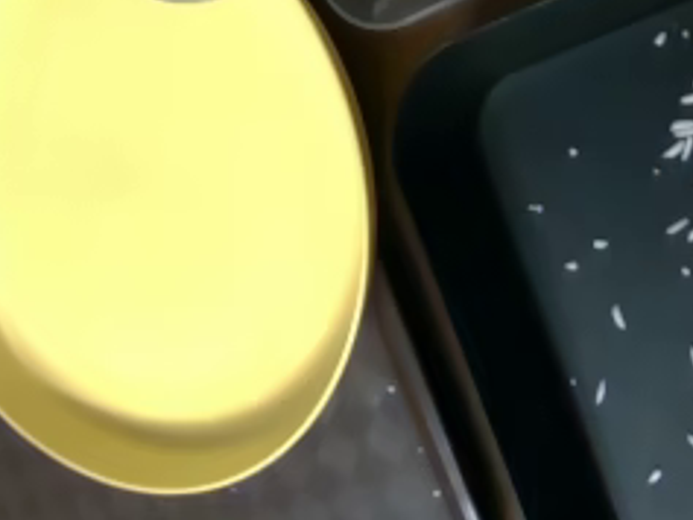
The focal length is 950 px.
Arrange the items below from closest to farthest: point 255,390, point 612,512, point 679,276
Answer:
point 679,276 < point 612,512 < point 255,390

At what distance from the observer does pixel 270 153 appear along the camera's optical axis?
0.900ft

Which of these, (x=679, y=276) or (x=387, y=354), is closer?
(x=679, y=276)

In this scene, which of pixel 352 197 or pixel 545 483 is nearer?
pixel 545 483

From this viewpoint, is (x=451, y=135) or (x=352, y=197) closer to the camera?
(x=451, y=135)

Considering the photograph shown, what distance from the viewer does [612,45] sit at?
0.757 ft

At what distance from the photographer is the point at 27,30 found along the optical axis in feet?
0.983

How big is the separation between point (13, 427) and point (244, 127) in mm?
137

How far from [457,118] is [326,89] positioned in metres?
0.041

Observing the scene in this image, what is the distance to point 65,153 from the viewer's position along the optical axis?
30.5cm

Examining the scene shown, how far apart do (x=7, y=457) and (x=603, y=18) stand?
259 millimetres

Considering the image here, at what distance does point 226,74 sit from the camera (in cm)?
27.4

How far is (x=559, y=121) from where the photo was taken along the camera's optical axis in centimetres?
24.0

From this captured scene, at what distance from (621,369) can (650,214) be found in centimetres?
4.2

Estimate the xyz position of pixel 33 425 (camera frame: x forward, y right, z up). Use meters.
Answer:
(0.324, -0.107, -0.057)

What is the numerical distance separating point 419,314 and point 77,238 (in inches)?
4.70

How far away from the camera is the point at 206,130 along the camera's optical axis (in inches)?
11.08

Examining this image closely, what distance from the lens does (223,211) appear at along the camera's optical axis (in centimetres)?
28.6

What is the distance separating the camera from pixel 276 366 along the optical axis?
29.1cm

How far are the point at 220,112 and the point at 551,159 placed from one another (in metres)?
0.097

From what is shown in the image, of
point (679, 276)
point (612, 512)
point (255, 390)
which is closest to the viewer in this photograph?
point (679, 276)

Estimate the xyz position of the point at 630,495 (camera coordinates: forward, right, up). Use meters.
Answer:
(0.255, 0.076, -0.063)

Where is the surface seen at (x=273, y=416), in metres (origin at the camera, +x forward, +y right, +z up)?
(0.292, -0.022, -0.048)
